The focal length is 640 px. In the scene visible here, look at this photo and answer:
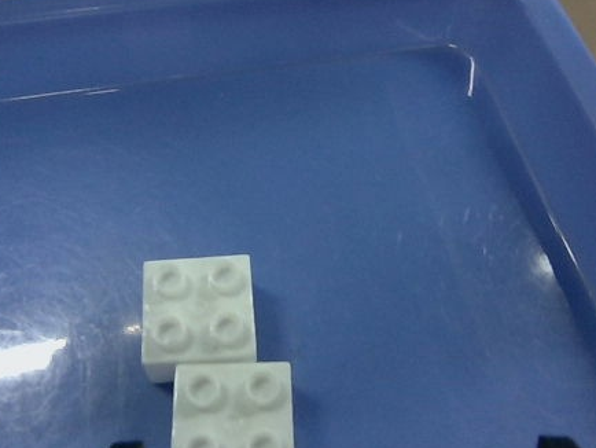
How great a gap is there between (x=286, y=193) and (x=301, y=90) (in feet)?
0.16

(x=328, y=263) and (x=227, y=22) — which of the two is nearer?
(x=328, y=263)

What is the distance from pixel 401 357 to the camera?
0.20 m

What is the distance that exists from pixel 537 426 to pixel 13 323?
16.4cm

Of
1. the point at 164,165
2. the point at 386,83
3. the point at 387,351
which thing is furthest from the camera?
the point at 386,83

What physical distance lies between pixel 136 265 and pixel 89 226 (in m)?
0.02

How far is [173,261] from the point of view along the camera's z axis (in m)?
0.19

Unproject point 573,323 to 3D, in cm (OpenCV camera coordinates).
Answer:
(9.0, 3.3, 21.1)

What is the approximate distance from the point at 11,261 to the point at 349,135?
12.8 cm

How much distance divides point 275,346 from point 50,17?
141mm

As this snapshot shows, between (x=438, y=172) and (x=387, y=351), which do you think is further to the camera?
(x=438, y=172)

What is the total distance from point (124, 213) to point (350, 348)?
0.296 ft

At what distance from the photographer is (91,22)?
230 millimetres

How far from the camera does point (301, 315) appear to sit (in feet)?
0.68

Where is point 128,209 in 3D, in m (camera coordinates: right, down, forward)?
(-0.059, -0.005, 0.223)

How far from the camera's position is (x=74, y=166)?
0.755ft

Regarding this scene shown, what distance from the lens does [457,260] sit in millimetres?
220

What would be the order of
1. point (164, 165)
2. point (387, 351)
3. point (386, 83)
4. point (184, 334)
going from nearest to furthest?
point (184, 334) < point (387, 351) < point (164, 165) < point (386, 83)

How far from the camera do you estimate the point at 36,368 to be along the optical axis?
0.19 meters

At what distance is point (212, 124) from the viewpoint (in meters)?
0.24

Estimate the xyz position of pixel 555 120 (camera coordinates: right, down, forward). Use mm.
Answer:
(92, -37, 230)

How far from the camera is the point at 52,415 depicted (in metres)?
0.19
